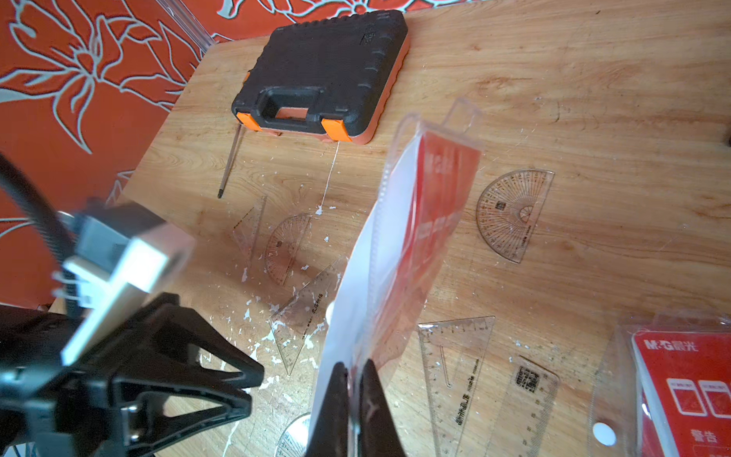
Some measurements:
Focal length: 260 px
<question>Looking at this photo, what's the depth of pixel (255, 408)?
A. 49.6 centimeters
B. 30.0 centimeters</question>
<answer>B</answer>
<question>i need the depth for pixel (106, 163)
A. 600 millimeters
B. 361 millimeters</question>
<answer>A</answer>
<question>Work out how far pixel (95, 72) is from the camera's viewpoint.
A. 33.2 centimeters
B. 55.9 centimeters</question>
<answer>B</answer>
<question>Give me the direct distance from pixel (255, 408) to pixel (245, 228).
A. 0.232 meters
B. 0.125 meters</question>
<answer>A</answer>
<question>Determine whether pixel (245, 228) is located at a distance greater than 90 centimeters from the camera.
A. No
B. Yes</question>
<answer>A</answer>
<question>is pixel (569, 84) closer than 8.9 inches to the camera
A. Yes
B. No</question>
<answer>B</answer>
